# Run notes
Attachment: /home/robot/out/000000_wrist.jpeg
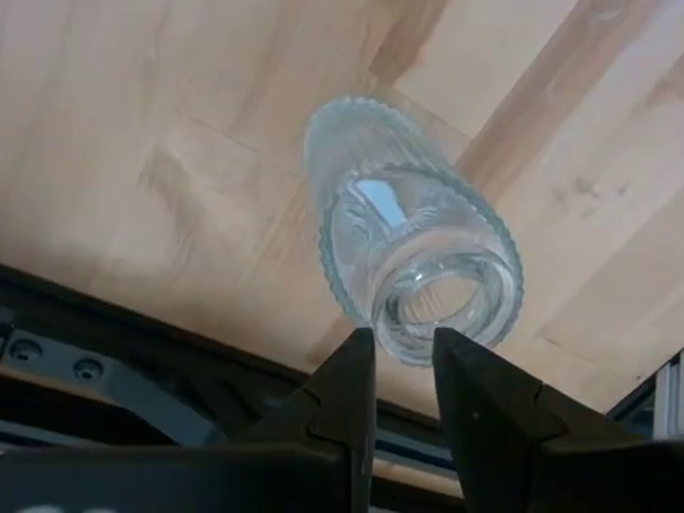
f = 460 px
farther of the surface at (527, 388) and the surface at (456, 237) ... surface at (456, 237)
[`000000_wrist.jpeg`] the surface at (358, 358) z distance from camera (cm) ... 8.6
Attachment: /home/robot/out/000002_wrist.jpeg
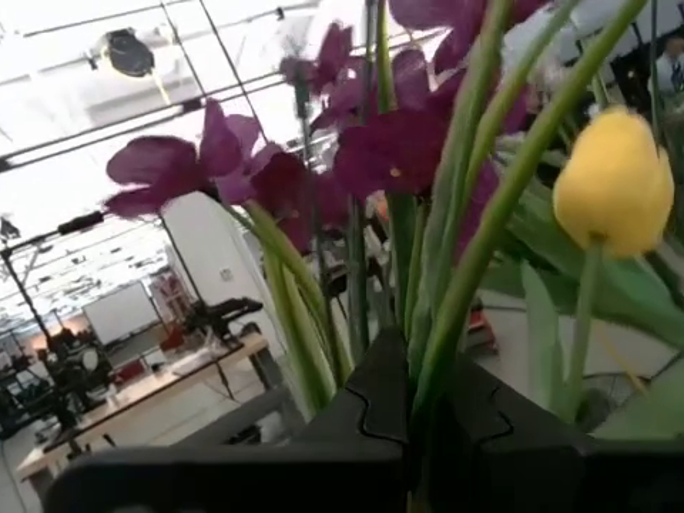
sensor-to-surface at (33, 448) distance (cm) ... 232.5
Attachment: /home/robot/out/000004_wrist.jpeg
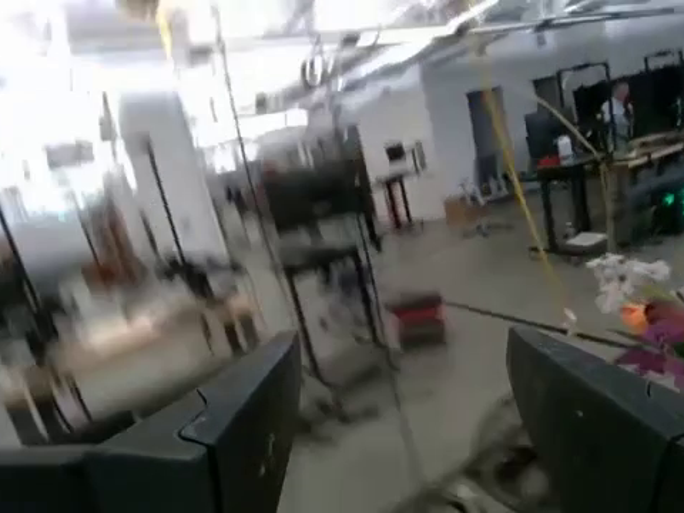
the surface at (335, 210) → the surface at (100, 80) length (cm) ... 177.7
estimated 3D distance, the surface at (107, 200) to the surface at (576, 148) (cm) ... 402.5
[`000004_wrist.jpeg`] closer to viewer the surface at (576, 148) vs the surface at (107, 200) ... surface at (107, 200)
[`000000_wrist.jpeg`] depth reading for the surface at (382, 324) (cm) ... 11.8
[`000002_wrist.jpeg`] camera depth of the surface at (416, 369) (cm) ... 8.5
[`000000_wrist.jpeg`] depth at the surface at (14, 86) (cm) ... 14.0
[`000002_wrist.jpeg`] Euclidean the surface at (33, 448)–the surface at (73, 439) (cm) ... 34.3
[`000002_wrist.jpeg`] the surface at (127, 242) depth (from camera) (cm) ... 319.5
